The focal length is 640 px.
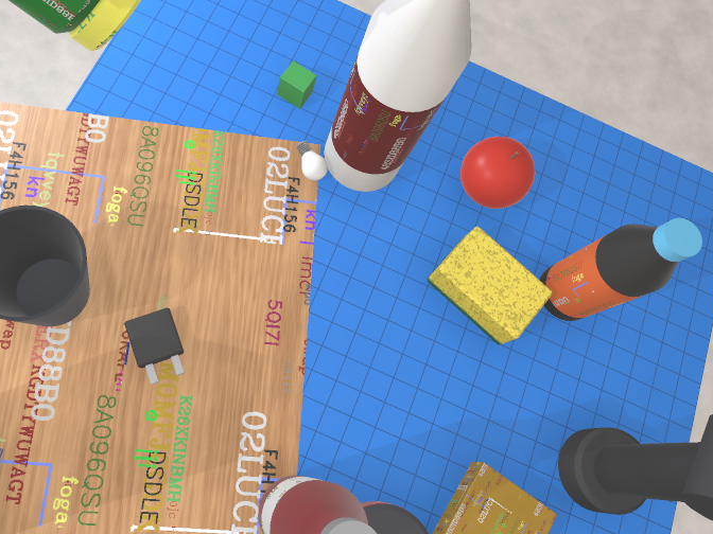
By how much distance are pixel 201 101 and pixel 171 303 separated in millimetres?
203

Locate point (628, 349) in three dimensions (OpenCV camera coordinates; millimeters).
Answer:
(261, 79, 630)

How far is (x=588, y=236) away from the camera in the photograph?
0.66 m

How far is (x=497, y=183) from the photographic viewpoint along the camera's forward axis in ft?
1.93

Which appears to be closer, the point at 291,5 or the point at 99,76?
the point at 99,76

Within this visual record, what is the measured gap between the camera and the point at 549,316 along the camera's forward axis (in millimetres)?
622

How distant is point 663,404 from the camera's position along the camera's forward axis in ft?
2.04

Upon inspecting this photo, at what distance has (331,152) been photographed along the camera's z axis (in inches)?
23.29

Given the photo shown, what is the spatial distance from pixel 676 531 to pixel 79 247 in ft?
4.03

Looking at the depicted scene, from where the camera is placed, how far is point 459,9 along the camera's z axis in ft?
1.33

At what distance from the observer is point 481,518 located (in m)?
0.53

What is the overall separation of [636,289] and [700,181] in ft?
0.86

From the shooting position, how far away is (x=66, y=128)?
572 millimetres

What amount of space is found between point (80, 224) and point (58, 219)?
0.288ft

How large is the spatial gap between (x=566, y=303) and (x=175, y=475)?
0.37 meters

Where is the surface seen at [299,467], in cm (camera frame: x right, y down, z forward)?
(-4.8, 16.9, 53.2)

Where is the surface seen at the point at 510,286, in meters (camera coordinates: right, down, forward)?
(0.137, 0.018, 0.579)

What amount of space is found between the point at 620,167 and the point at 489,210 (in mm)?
160

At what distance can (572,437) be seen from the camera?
581mm
